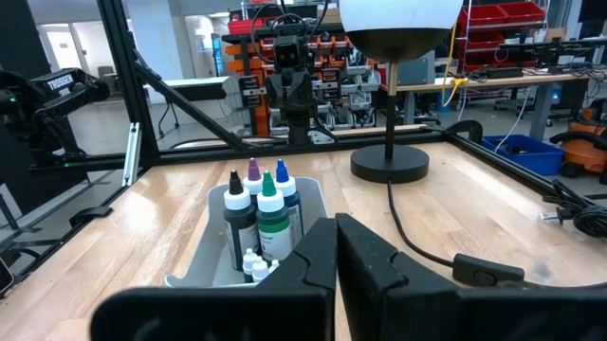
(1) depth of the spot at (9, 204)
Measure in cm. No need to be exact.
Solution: 219cm
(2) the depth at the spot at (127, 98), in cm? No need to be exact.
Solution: 68cm
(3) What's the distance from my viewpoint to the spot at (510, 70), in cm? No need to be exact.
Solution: 248cm
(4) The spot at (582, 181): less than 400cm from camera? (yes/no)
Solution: yes
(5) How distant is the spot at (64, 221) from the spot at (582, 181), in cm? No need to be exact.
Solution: 385cm
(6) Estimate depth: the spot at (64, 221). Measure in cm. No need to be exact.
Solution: 228cm
